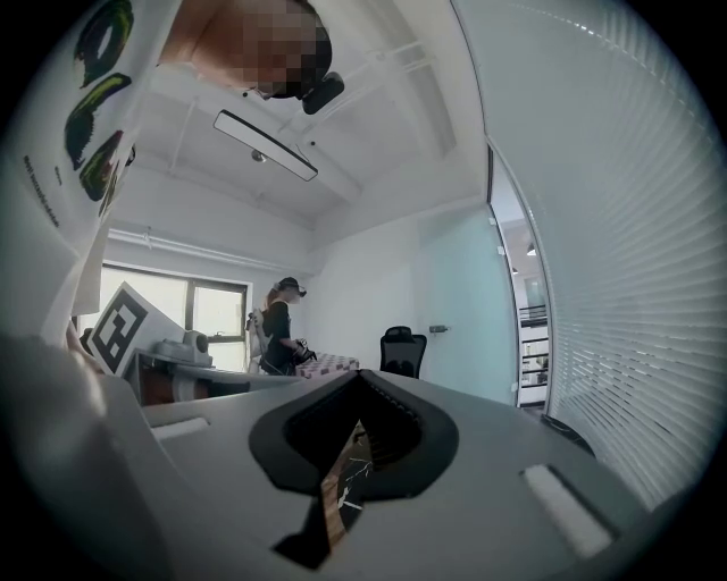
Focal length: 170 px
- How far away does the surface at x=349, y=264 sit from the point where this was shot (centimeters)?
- 274.9 cm
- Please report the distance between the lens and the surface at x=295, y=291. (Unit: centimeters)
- 159.5 cm
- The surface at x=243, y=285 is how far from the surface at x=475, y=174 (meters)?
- 3.918 m
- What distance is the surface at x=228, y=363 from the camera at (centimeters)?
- 218.1 cm
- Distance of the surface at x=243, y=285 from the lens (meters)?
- 2.549 m
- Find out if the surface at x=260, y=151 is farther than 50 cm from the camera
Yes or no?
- Yes
